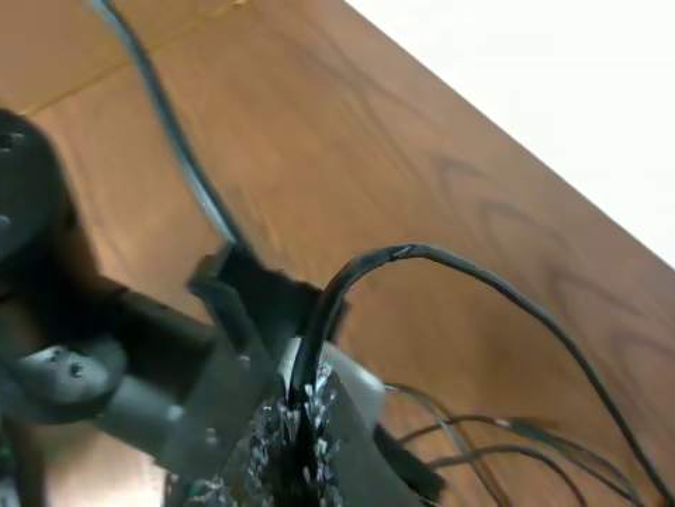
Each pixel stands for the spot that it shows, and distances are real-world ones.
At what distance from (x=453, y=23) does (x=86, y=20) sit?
0.585m

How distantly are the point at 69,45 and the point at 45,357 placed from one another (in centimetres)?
79.0

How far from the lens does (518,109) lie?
609 millimetres

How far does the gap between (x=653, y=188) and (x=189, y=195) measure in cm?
56.6

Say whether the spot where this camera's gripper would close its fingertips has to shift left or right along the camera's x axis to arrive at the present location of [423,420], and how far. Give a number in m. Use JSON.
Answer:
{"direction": "right", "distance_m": 0.099}

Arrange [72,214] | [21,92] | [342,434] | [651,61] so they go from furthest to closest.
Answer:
[21,92], [651,61], [72,214], [342,434]

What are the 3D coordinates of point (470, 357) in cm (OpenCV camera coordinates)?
(14.4, 11.3, 51.5)

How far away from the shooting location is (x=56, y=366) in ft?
0.495

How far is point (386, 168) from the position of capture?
0.641 metres

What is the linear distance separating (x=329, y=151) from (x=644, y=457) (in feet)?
1.638

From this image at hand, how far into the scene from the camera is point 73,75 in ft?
2.522

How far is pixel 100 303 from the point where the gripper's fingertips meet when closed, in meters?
0.101

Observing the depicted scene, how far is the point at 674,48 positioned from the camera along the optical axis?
0.413m

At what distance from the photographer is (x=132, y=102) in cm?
76.0

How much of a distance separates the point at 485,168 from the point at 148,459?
55.1 centimetres

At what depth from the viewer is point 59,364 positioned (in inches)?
5.97

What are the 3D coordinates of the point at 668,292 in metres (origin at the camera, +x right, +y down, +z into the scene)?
(0.357, 0.042, 0.530)

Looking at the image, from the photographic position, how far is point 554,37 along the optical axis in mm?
501

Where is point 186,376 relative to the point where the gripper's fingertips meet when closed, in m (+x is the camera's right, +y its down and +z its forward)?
(-0.048, 0.013, 0.075)

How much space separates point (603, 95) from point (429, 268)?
0.830 ft

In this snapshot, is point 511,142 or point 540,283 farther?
point 511,142

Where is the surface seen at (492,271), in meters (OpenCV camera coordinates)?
(0.182, 0.021, 0.559)

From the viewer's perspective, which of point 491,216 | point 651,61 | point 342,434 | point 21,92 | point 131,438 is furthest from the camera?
point 21,92

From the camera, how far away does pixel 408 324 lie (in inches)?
21.18

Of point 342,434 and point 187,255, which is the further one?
point 187,255

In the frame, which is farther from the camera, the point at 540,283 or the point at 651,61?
the point at 540,283

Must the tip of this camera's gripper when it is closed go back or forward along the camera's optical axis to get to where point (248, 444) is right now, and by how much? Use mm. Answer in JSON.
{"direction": "back", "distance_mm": 30}
